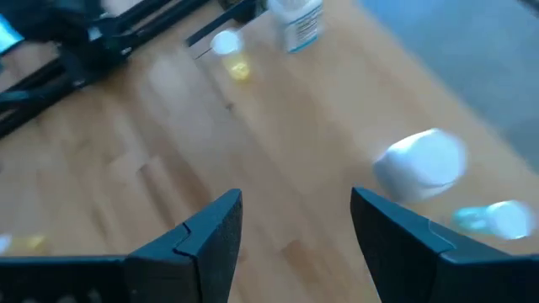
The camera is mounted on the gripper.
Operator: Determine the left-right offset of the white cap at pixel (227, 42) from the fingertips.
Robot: Left: 5.7 centimetres
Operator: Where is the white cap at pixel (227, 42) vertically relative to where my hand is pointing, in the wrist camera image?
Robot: Up: 6.3 centimetres
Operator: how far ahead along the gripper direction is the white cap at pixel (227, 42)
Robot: 19.3 centimetres
